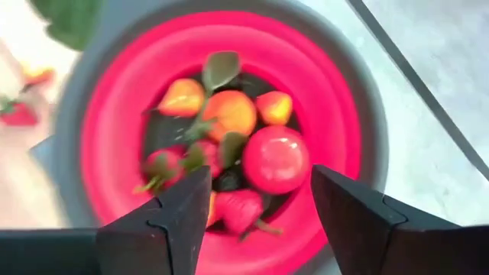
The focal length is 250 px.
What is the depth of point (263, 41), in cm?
19.0
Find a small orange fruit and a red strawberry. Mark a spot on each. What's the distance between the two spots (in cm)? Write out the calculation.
Small orange fruit: at (182, 101), depth ≈ 19.4 cm
Red strawberry: at (238, 203), depth ≈ 18.7 cm
Difference across the image ≈ 8.9 cm
Depth difference = 19.4 − 18.7 = 0.7 cm
Total distance = √(difference across the image² + depth difference²) = √(8.9² + 0.7²) = 8.9 cm
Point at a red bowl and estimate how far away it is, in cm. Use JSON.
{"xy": [283, 57], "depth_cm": 19.6}
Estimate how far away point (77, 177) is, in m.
0.135
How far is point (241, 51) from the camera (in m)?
0.196
